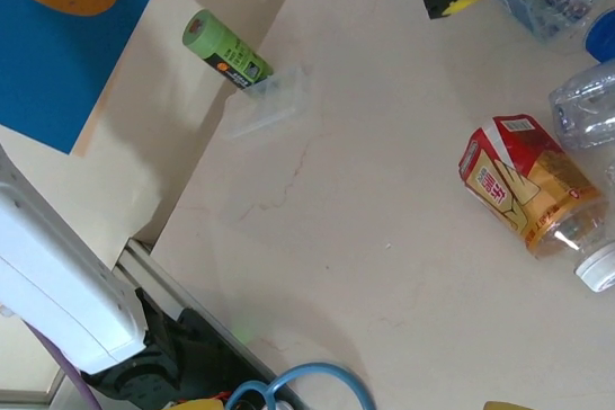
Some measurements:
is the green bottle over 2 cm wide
yes

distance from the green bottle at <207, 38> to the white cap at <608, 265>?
48.3 cm

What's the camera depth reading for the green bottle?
51.2 cm

